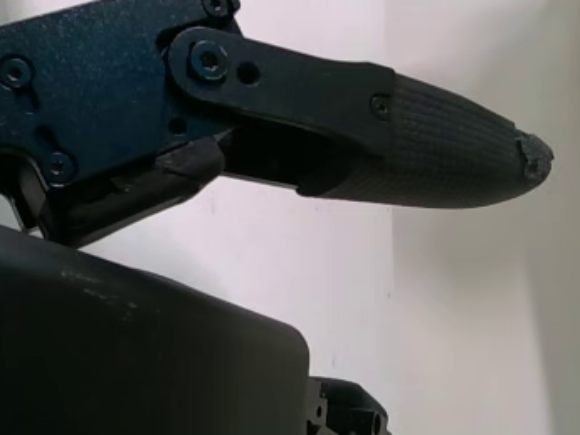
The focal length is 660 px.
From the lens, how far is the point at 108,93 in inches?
3.32

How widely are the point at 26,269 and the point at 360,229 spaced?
464 millimetres

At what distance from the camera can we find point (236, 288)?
31.9 cm

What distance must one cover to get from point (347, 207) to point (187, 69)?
41.1 cm

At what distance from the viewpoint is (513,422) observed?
657 millimetres

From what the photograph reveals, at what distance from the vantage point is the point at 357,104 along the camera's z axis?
96mm

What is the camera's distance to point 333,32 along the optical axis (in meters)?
0.524

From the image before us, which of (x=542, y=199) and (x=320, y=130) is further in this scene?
(x=542, y=199)

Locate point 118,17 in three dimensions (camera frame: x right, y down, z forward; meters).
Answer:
(-0.023, -0.027, 0.086)

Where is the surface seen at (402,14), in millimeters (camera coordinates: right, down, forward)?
(139, -252, 810)

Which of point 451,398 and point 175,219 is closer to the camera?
point 175,219

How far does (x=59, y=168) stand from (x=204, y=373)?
0.031 metres

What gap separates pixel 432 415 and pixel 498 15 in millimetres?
458

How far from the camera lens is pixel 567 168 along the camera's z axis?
2.329 feet

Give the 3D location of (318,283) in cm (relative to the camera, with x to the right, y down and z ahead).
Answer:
(1.7, 4.1, 42.2)

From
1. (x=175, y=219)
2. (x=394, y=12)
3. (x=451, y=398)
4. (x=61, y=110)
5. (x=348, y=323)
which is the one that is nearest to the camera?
(x=61, y=110)

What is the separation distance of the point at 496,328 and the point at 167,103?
25.65 inches

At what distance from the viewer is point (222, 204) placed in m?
0.314

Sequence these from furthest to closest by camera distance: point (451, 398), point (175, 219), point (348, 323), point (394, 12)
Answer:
point (394, 12)
point (451, 398)
point (348, 323)
point (175, 219)

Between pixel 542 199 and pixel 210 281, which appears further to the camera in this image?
pixel 542 199

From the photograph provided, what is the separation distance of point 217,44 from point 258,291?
0.259m

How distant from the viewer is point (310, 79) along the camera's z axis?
0.094 metres

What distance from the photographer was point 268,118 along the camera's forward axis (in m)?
0.090
